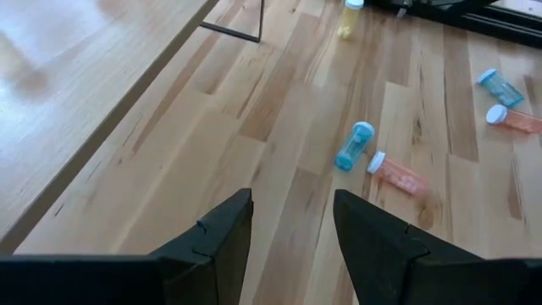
**Question:** State whether the yellow bottle at (349, 20) appears left or right of the gripper.
1: right 2: left
**Answer:** 1: right

**Question:** What's the along-axis gap between the gripper tips and the yellow bottle at (349, 20)?
1: 15.1 inches 2: 8.9 inches
**Answer:** 1: 15.1 inches

**Question:** Estimate how much forward motion is left before the fingertips draw level with the pink bottle at (398, 174).
1: 4.1 inches 2: 25.8 inches 3: 7.5 inches 4: 13.9 inches
**Answer:** 3: 7.5 inches

**Question:** Which way is the blue bottle at (362, 132) from the gripper, left or right?
1: right 2: left
**Answer:** 1: right

**Question:** Looking at the image, is the pink bottle at (398, 174) situated on the gripper's left or right?
1: left 2: right
**Answer:** 2: right

**Question:** How far must the jaws travel forward to reach the level of the blue bottle at (362, 132)?
1: 4.8 inches 2: 8.9 inches 3: 2.6 inches 4: 1.4 inches
**Answer:** 2: 8.9 inches

